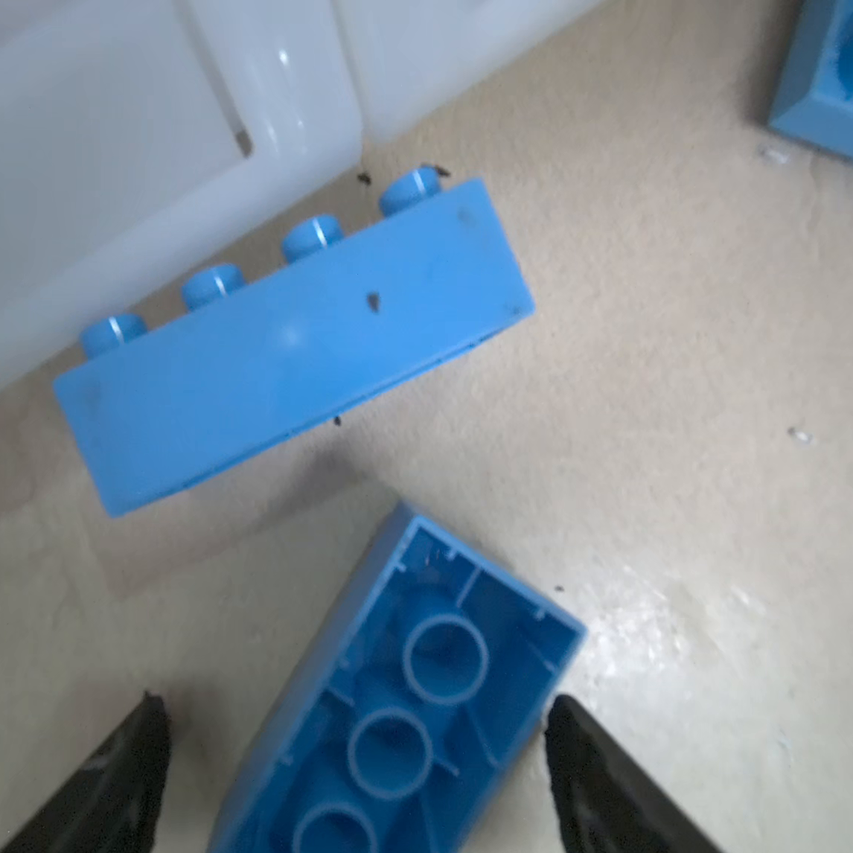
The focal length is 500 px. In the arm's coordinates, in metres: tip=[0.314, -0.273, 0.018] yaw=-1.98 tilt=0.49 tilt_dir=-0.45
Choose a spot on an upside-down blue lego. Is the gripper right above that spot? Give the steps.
Upside-down blue lego: at (390, 743)
Going straight down, the gripper lands at: (353, 720)
Offset right in the image ≈ 0.005 m
Offset up in the image ≈ 0.006 m (as if seen from straight overhead; perspective puts the point's pixel below the landing spot)
Image right, in the arm's axes = (cos(yaw), sin(yaw)) = (cos(-1.98), sin(-1.98)) = (-0.398, -0.917)
Image up, in the arm's axes = (-sin(yaw), cos(yaw)) = (0.917, -0.398)
Move = offset right × image right + offset up × image up = 0.005 × (-0.398, -0.917) + 0.006 × (0.917, -0.398) = (0.004, -0.007) m
Goal = tip + move = (0.314, -0.273) + (0.004, -0.007) = (0.318, -0.280) m
Distance to move = √(0.004² + (-0.007)²) = 0.008 m
Lined up (within 0.02 m)? 0.008 < 0.02, so yes
